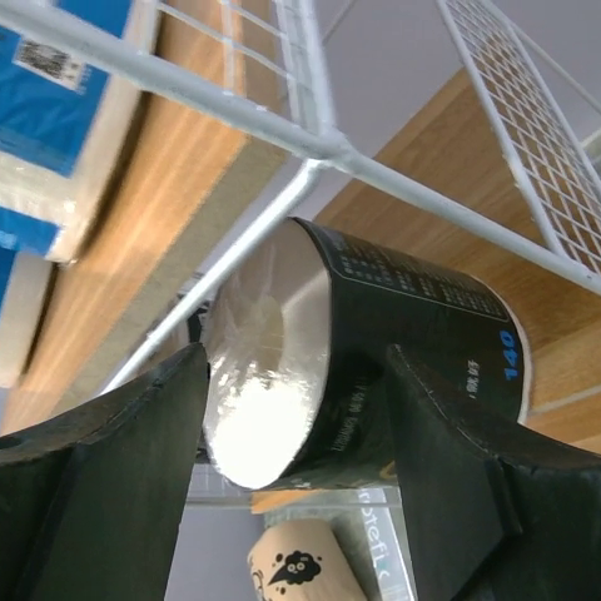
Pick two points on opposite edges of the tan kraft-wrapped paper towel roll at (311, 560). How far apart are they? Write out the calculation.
Physical span ≈ 11.9 cm
Edges: (248, 560), (346, 560)
Apparent span = 346 − 248 = 98 px
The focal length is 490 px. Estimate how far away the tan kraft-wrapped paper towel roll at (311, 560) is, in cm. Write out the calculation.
Distance from the camera = focal length × physical span ÷ apparent span = 490 × 11.9 ÷ 98 = 59.5 cm
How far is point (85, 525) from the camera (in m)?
0.071
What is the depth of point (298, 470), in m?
0.158
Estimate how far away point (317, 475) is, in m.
0.162
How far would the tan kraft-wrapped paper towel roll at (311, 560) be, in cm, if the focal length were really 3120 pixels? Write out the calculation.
Distance from the camera = focal length × physical span ÷ apparent span = 3120 × 11.9 ÷ 98 = 378.9 cm
